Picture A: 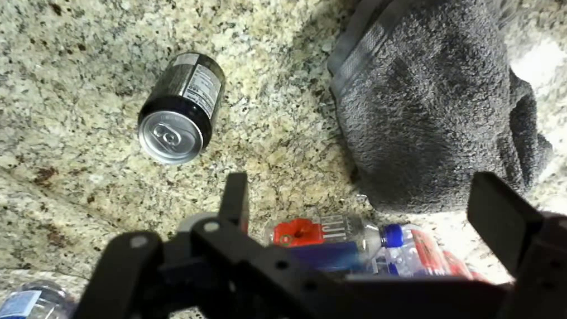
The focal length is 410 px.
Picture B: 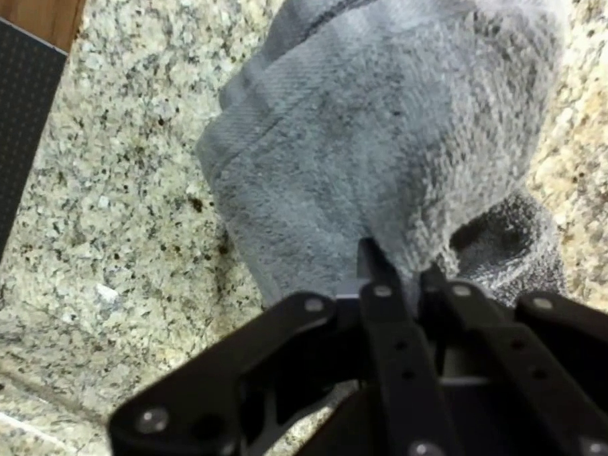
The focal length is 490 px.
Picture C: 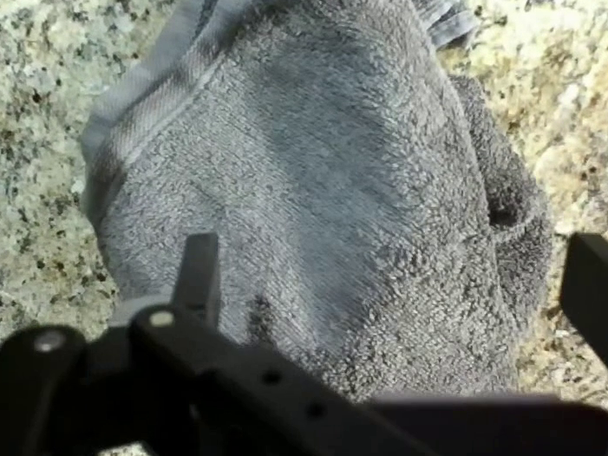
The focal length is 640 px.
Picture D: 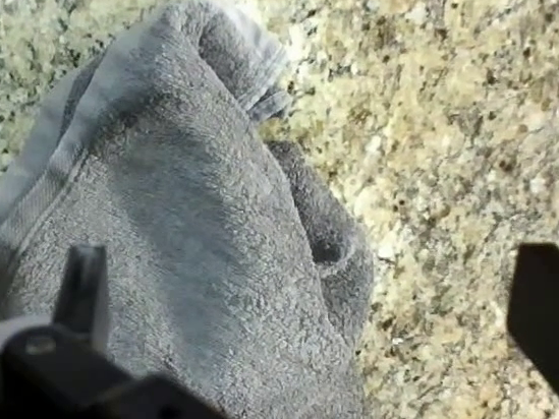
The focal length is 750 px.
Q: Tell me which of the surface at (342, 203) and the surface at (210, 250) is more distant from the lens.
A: The surface at (342, 203).
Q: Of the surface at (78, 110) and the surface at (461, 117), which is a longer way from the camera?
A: The surface at (461, 117).
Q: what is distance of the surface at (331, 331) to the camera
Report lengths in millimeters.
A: 407mm.
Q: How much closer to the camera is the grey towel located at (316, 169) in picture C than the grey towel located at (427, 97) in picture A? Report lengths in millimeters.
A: 93mm.
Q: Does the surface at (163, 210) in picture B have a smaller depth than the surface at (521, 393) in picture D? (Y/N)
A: Y.
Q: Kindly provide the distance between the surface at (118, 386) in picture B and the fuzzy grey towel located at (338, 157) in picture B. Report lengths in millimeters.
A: 323mm.
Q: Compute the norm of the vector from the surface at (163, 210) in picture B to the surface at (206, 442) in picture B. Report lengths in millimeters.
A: 322mm.
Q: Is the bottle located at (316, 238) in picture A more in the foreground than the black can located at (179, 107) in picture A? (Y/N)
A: N.
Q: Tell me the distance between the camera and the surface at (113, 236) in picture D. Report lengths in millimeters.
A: 402mm.
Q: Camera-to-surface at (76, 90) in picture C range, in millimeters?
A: 340mm.
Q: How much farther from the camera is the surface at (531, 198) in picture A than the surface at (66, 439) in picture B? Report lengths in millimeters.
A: 223mm.
